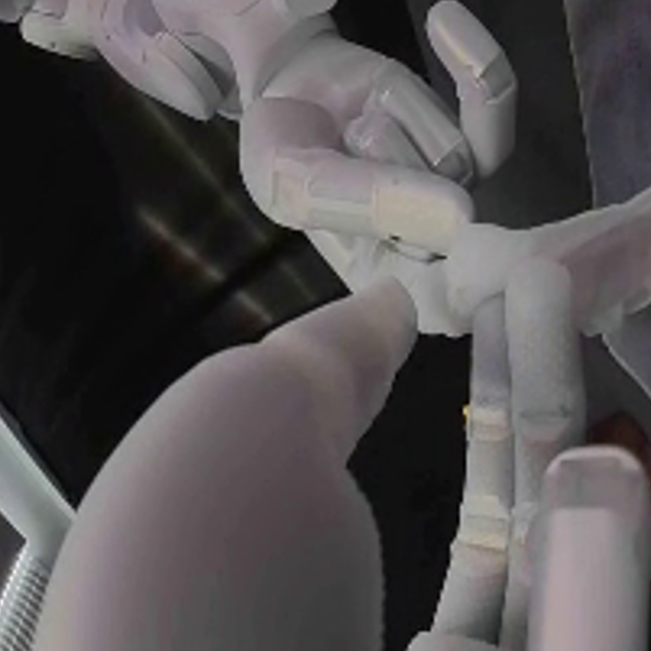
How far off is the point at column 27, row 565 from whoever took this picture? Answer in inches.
46.6 inches
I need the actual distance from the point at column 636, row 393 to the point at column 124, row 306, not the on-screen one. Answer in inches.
46.7 inches
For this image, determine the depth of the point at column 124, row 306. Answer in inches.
45.7 inches
